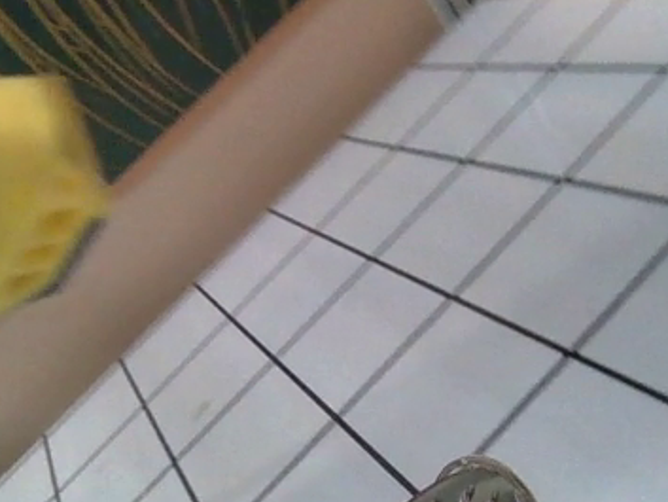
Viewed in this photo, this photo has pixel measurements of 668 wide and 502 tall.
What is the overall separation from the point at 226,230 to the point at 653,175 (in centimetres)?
44.0

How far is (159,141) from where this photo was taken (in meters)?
0.719

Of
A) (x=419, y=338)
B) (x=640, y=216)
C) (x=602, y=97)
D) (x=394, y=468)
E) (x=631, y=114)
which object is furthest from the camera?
(x=602, y=97)

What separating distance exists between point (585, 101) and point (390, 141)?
0.613 feet

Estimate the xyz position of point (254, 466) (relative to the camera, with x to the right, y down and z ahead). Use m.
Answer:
(-0.049, 0.133, 0.452)

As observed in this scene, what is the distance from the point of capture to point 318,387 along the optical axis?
1.545 ft

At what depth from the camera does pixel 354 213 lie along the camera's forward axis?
2.000 ft

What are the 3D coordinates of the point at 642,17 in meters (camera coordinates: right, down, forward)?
(0.216, -0.163, 0.553)

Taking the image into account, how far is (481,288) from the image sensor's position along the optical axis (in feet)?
1.459

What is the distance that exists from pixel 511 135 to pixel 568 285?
175 mm

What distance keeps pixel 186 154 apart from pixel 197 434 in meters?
0.314

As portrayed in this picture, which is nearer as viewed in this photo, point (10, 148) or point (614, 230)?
point (10, 148)

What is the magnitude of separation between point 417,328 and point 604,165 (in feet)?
0.481

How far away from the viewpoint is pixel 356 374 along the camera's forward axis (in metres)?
0.458

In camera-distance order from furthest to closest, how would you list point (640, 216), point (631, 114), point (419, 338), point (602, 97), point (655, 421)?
point (602, 97)
point (631, 114)
point (419, 338)
point (640, 216)
point (655, 421)

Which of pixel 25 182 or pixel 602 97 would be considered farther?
pixel 602 97

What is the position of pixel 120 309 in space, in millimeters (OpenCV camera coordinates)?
(-213, 59, 728)

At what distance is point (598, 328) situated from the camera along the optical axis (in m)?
0.370

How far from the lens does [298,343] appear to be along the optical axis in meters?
0.521

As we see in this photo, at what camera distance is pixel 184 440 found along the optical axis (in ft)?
1.708

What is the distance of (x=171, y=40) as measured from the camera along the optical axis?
70.7cm

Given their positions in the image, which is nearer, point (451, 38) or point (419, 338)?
point (419, 338)
